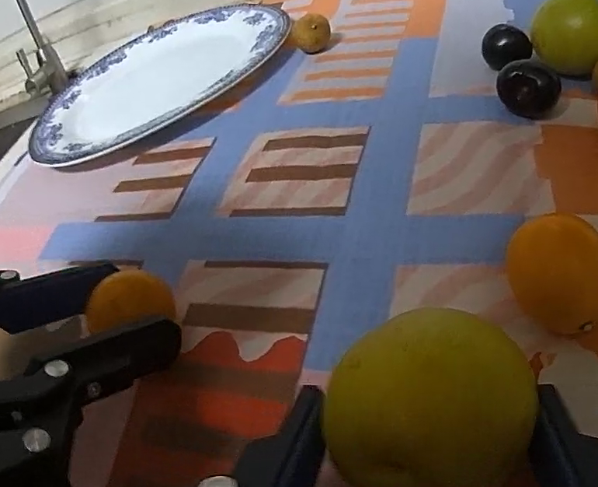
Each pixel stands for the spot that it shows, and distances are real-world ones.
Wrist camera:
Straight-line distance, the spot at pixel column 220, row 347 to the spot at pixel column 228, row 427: 30 mm.
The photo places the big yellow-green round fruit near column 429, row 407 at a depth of 86 mm.
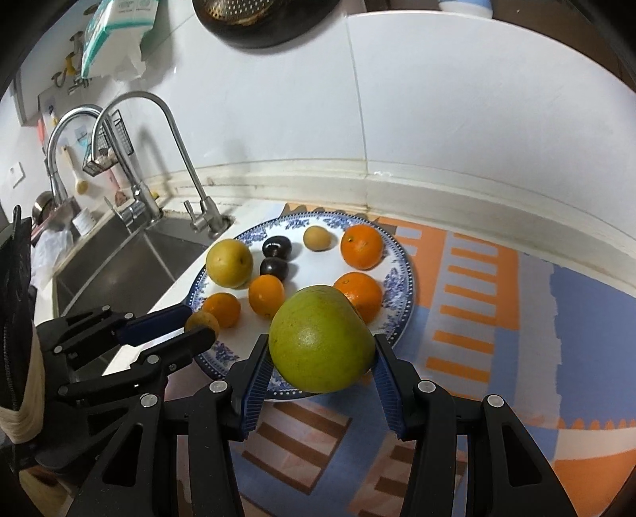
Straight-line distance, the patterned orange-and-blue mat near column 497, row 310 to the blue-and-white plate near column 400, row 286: 94 mm.
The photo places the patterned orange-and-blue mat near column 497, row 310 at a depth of 172 mm.
